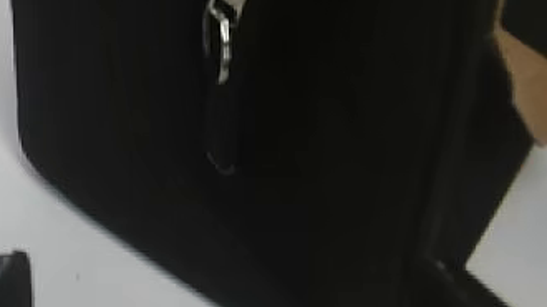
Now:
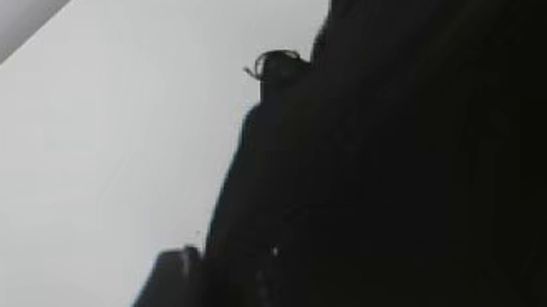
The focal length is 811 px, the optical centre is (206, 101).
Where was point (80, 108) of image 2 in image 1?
out of view
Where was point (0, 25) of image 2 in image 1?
out of view
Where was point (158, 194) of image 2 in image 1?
out of view
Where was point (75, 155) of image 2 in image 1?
out of view
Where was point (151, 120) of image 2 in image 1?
out of view
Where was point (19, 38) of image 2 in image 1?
out of view
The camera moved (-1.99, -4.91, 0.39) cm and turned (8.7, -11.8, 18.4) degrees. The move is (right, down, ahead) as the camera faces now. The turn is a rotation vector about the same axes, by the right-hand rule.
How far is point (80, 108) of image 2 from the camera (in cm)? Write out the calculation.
In image 1: out of view, so can't triangulate
Depth ~ 41.4 cm
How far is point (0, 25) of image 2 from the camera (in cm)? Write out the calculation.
In image 1: out of view, so can't triangulate
Depth ~ 47.2 cm
